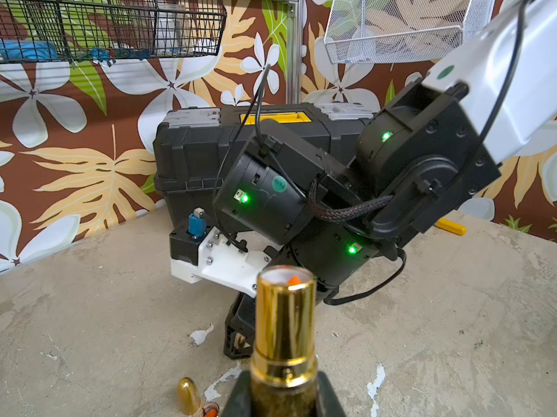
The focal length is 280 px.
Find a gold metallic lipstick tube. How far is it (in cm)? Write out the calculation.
Position in the image: (283, 355)
Opposite edges: (251, 374), (316, 374)
Span in pixels = 316 − 251 = 65 px
Actual span ≈ 1.8 cm
Depth = focal length × actual span / span in pixels = 280 × 1.8 / 65 = 7.8 cm
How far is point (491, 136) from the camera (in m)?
0.15
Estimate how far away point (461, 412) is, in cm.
28.5
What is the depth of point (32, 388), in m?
0.30
